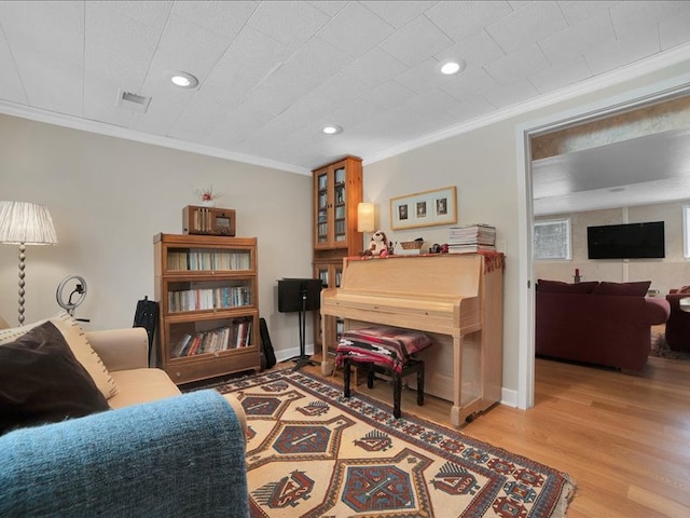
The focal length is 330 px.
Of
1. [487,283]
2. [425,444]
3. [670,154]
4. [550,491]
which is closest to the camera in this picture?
[550,491]

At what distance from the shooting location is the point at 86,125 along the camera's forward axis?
274 cm

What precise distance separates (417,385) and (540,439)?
87 centimetres

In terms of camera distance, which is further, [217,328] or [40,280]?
[217,328]

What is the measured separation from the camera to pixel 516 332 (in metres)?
2.54

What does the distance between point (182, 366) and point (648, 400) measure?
12.4 feet

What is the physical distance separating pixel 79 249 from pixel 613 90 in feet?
13.4

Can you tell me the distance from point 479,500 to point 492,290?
1.40 meters

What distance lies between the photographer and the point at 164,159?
3.13m

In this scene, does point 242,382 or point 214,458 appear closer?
point 214,458

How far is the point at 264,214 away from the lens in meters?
3.77

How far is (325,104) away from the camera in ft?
8.19

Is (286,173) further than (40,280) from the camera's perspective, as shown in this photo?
Yes

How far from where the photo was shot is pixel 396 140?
3238mm

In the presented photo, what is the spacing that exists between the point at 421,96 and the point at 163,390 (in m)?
2.45

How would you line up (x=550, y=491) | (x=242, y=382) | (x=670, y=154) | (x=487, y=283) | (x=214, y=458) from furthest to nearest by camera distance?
(x=670, y=154) > (x=242, y=382) > (x=487, y=283) > (x=550, y=491) > (x=214, y=458)

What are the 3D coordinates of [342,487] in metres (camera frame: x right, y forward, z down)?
(-0.01, 1.59, 1.10)

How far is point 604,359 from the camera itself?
3.31 meters

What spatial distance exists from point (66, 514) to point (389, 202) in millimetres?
3261

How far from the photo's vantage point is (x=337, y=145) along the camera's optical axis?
3352 millimetres

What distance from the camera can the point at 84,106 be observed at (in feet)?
8.14

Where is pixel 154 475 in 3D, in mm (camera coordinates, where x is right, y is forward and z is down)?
(-357, 620, 405)

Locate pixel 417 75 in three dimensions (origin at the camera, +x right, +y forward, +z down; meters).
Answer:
(0.47, 2.12, -1.18)
